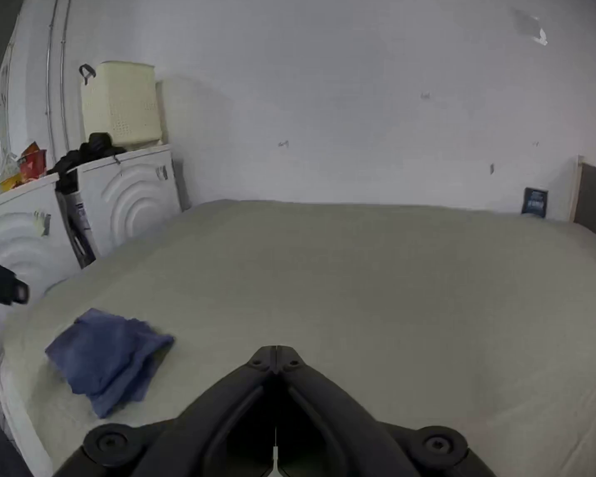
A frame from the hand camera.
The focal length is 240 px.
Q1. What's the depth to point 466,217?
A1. Along the camera's viewing axis, point 466,217 is 77.1 centimeters out.

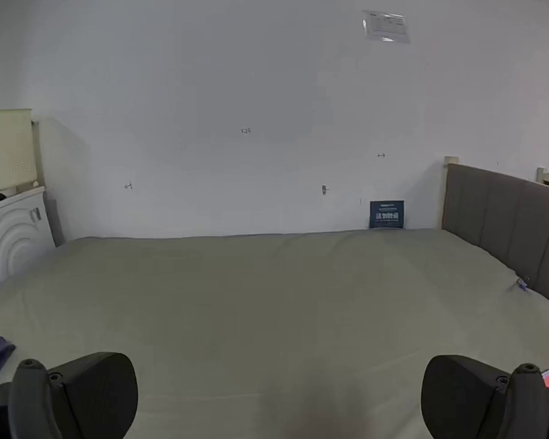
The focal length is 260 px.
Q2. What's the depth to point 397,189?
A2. Along the camera's viewing axis, point 397,189 is 112.0 centimeters out.

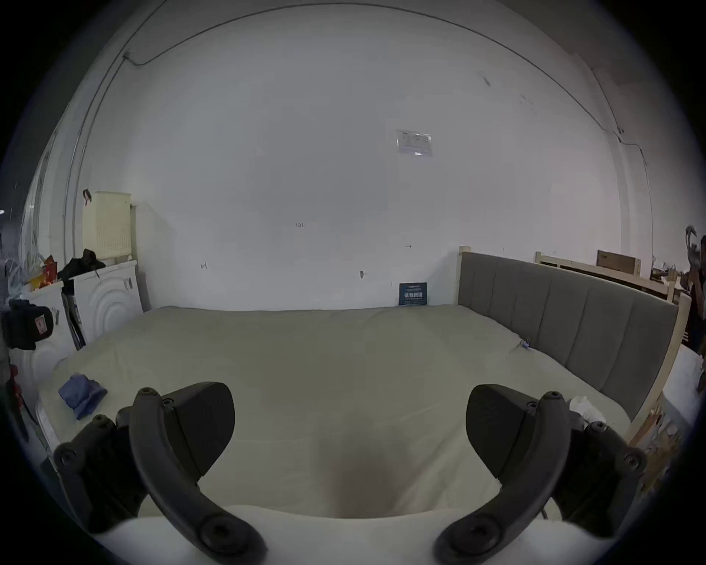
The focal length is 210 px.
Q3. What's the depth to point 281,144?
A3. Along the camera's viewing axis, point 281,144 is 96.8 centimeters out.

